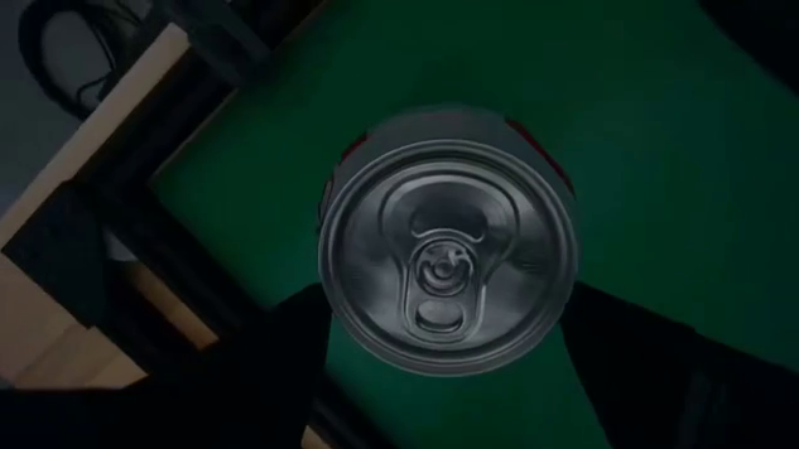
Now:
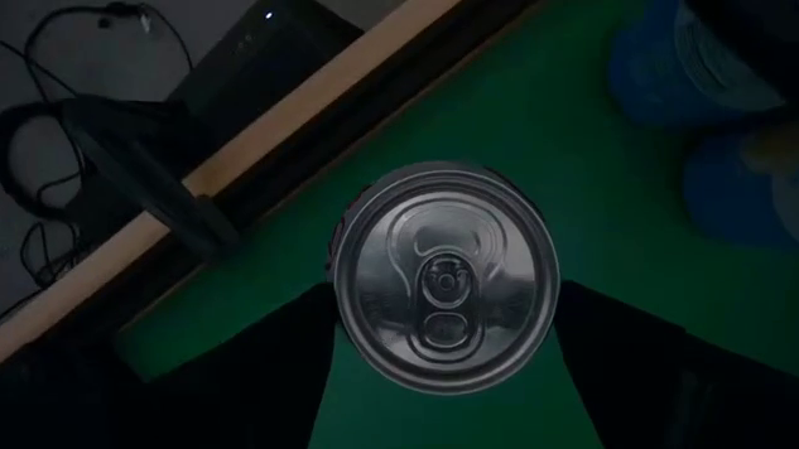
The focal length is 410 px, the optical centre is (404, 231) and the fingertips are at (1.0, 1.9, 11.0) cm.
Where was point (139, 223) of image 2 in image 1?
[165, 39]
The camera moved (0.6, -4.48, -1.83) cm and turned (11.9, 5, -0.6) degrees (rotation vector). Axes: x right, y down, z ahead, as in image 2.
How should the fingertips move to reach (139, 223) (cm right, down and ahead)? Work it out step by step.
Match in image 1: (165, 39)
Lens distortion: small
Corrected for the turn = (165, 39) rotated by (-11.9, -5, 0.6) degrees = (136, 125)
Parallax in y = 125 - 223 = -98 px
Pixels from centre = 125 - 231 = -106 px
Depth = (focal length · move down - pixels from centre · move ahead) / parallax = (410 · (-4.48) - (-106) · (-1.83)) / (-98) = (-1836.8 - 193.98) / (-98) = -2030.78 / (-98) = 20.7 cm
Right of the camera = (x - centre x) · depth / focal length = (139 - 404) · 20.7 / 410 = -13.4 cm
Down from the camera = (y - centre y) · depth / focal length = (223 - 231) · 20.7 / 410 = -0.4 cm
From the fingertips = (right, down, depth) - fingertips = (-13.4, -0.4, 20.7) - (1.0, 1.9, 11.0) = (-14.4, -2.3, 9.7) cm
Between the fingers? no
